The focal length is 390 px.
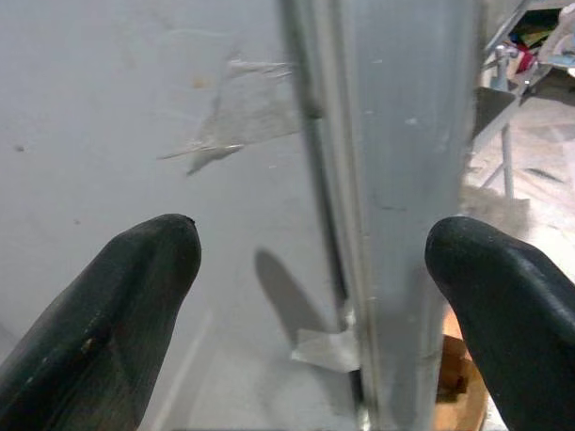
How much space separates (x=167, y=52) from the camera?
4.53 inches

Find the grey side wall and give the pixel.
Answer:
(132,101)

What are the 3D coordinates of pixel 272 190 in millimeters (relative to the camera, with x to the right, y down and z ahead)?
(-6, -9, 143)

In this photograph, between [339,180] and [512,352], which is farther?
[339,180]

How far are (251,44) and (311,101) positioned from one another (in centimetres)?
2.4

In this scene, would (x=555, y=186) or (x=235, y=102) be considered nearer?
(x=235, y=102)

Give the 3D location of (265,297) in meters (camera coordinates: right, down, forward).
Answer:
(-0.010, 0.037, 0.171)

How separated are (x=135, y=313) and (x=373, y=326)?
0.471 feet

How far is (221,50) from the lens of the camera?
116mm

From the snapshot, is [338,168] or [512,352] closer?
[512,352]

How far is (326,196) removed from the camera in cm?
13.1

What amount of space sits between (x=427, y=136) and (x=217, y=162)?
0.072 metres

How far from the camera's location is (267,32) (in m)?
0.106

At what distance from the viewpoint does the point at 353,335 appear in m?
0.194

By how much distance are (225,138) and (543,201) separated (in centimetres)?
106.1

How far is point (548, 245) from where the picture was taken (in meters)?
0.894

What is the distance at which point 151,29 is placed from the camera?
112mm

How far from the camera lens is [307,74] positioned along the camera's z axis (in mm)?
111
